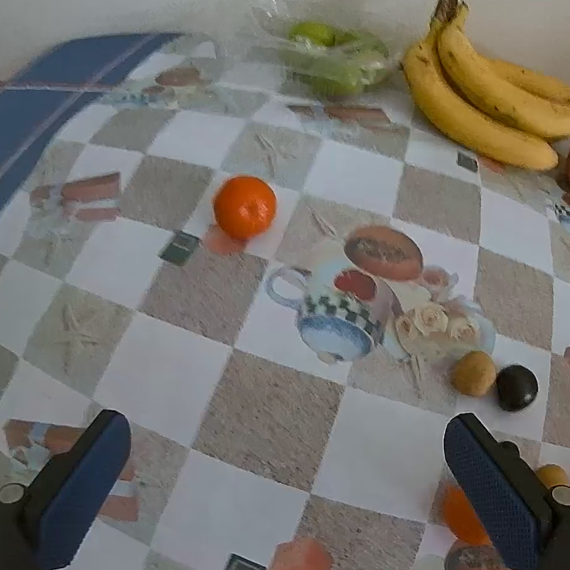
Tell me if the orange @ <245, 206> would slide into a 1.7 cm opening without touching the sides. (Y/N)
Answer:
N
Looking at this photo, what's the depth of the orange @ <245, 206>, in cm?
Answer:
Approx. 22.4 cm
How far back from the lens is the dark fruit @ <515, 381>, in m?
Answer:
Approx. 0.184 m
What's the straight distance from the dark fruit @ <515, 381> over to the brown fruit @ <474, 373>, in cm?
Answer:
Approx. 2.8 cm
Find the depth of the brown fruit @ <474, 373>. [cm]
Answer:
Approx. 18.8 cm
